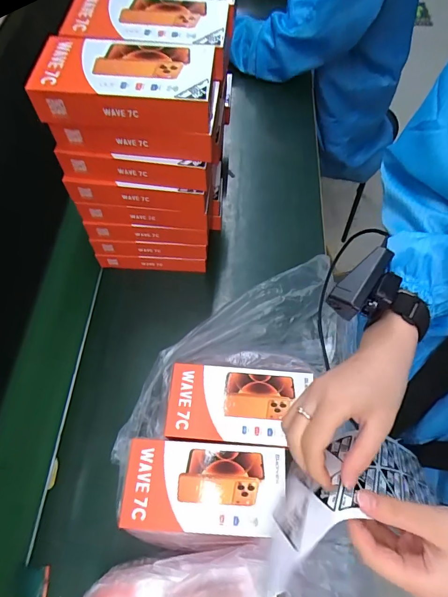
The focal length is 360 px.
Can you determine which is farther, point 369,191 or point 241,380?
point 369,191

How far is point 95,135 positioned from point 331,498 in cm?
43.1

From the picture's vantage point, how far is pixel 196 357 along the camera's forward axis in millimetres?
508

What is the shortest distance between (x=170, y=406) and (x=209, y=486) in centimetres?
10.1

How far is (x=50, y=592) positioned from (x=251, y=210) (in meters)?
0.649

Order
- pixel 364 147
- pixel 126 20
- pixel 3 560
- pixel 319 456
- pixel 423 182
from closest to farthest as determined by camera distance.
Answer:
pixel 319 456, pixel 423 182, pixel 126 20, pixel 3 560, pixel 364 147

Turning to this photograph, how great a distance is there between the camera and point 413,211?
370 millimetres

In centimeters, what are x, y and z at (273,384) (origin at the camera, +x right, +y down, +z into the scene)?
(6.3, 11.0, 46.6)

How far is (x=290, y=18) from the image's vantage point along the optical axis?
2.687 feet

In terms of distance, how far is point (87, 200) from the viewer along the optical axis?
1.630 feet

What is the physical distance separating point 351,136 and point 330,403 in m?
0.995

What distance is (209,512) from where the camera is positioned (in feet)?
1.309

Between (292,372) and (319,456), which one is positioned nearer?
(319,456)

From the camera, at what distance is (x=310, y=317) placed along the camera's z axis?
0.586 metres

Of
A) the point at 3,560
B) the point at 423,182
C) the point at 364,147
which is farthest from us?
the point at 364,147

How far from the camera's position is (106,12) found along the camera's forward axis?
0.419 m

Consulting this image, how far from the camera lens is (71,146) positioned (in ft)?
1.410

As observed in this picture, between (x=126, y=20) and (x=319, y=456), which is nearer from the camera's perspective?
(x=319, y=456)

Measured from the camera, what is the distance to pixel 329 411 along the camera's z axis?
0.930 feet

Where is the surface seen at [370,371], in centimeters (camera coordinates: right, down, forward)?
(12.2, 6.1, 30.2)

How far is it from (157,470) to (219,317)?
0.211m

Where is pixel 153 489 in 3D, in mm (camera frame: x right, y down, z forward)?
(-79, 216, 410)

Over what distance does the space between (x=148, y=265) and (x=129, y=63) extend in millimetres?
307
